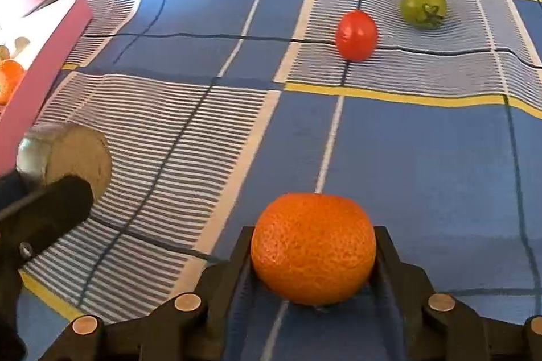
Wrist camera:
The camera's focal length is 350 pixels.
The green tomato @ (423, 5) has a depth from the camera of 210 mm.
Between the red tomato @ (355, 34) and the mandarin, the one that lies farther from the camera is the red tomato.
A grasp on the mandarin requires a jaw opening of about 36 mm.
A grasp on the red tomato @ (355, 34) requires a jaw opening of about 25 mm.
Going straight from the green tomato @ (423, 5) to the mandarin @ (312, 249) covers 183 mm.
